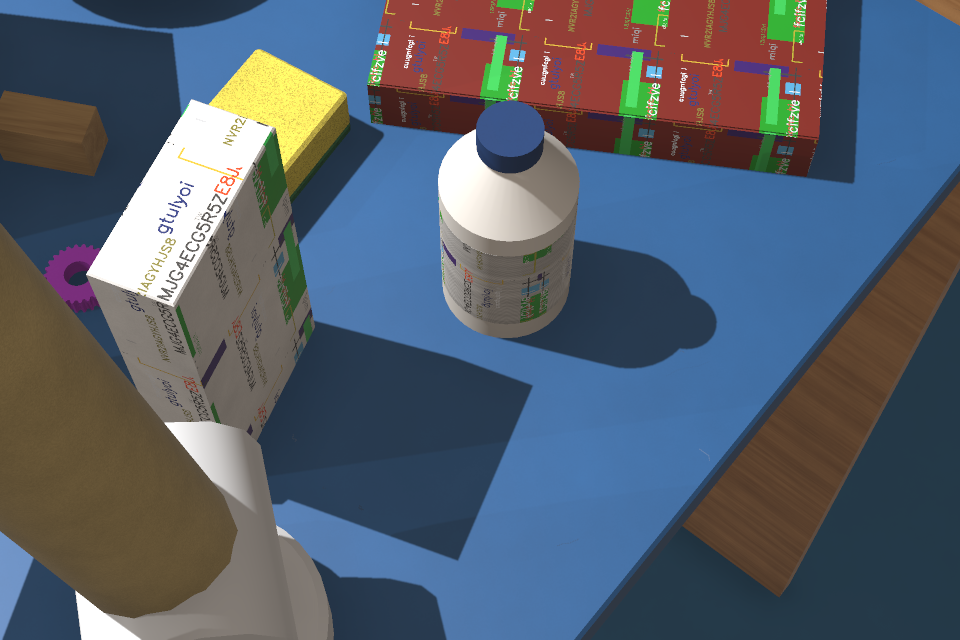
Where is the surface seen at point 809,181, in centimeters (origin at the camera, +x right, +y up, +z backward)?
(17.6, 7.4, -83.0)

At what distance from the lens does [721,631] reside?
1639 millimetres

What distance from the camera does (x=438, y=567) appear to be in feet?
2.390

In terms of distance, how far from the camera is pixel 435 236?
814mm

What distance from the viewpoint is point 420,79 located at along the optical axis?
819 millimetres

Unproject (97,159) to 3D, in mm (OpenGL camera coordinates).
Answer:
(-205, 86, -832)

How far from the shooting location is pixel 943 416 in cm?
175.7

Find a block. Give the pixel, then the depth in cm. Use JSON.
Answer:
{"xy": [51, 133], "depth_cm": 80.8}

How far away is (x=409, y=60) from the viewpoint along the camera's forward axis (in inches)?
32.47

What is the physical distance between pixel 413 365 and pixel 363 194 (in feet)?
0.346

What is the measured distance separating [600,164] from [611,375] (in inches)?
4.97

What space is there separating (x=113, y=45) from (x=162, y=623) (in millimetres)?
415

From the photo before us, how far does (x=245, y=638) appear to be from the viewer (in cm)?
57.7

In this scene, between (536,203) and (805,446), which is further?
(805,446)

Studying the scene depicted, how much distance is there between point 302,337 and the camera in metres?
0.773

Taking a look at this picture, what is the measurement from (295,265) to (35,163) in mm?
197

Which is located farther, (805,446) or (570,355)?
(805,446)

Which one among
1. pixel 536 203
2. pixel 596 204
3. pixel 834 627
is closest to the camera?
pixel 536 203
